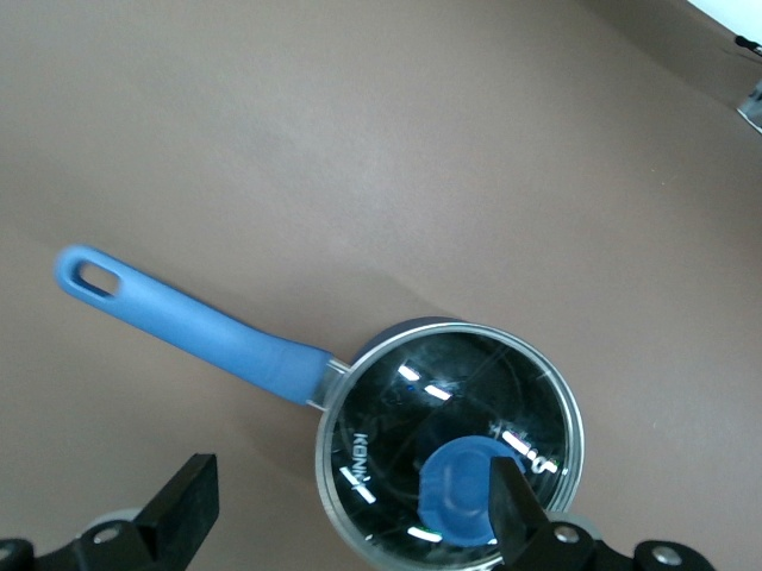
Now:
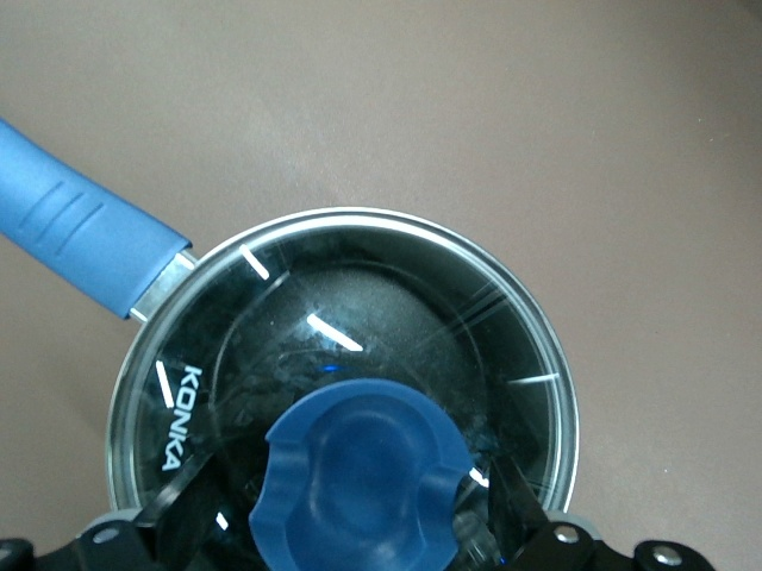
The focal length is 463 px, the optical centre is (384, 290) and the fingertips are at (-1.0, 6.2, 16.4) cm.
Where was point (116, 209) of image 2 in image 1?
[292, 349]
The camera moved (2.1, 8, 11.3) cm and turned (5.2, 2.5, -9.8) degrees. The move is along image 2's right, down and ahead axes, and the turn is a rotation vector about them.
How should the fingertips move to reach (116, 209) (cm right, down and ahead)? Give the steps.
In image 1: (292, 349)
Lens distortion: small
With the camera's turn undone = (292, 349) rotated by (-5.2, -2.5, 9.8) degrees = (257, 374)
Parallax in y = 374 − 209 = 165 px
Pixels from centre = 374 − 290 = 84 px
Depth = (focal length × move down − pixels from centre × move ahead) / parallax = (463 × 8 − 84 × 11.3) / 165 = (3704 − 949.2) / 165 = 2754.8 / 165 = 16.7 cm
Right of the camera = (x − centre x) × depth / focal length = (116 − 384) × 16.7 / 463 = -9.7 cm
Down from the camera = (y − centre y) × depth / focal length = (209 − 290) × 16.7 / 463 = -2.9 cm
From the fingertips = (right, down, depth) − fingertips = (-9.7, -2.9, 16.7) − (-1.0, 6.2, 16.4) = (-8.7, -9.1, 0.3) cm
Between the fingers? no
